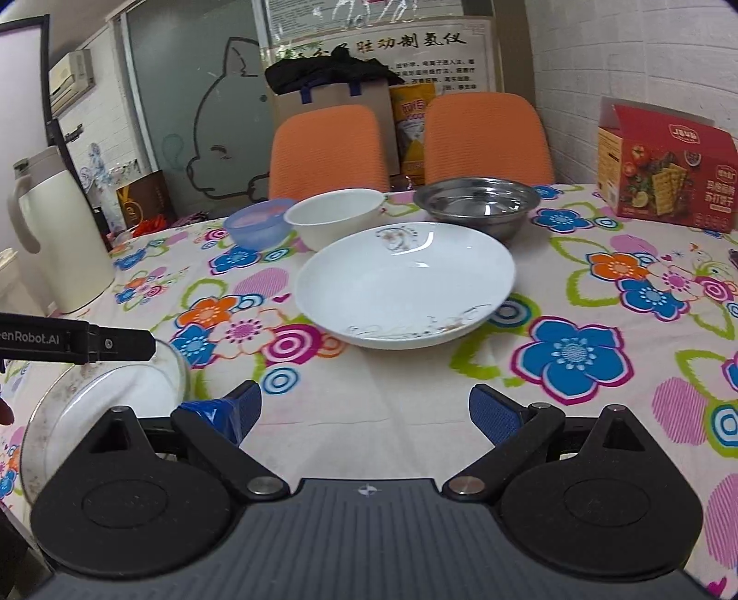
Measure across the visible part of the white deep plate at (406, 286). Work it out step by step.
Physical span ≈ 16.6 cm
Edge pixels: (294, 296), (515, 276)
Span in the image = √((515 - 294)² + (296 - 276)²) = 222 px
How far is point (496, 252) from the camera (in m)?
0.27
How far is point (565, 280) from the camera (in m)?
0.27
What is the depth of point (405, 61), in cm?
110.0
